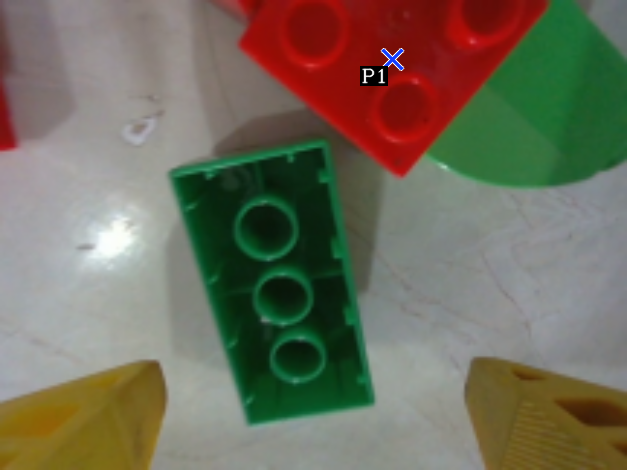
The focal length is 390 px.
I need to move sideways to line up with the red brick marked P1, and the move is 10 millimeters to the right.
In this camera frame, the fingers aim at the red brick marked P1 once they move up.
